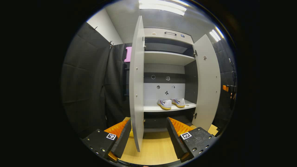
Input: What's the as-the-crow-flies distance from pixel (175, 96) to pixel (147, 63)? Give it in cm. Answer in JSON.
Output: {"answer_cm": 51.6}
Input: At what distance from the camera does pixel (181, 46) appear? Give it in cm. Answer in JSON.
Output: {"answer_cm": 62.8}
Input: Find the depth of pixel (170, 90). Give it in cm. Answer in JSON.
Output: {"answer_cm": 80.0}
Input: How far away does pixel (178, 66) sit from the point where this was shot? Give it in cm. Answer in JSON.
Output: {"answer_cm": 79.0}
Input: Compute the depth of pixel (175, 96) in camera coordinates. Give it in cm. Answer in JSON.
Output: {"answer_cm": 80.4}
